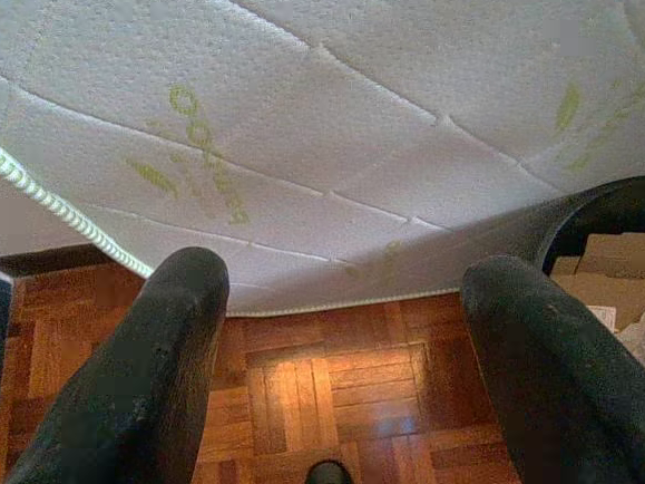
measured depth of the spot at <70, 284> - 77.2 centimeters
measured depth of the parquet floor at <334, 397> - 67.8 centimeters
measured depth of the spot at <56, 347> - 73.6 centimeters
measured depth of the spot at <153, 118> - 24.8 centimeters
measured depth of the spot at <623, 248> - 50.3 centimeters
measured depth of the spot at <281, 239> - 43.3 centimeters
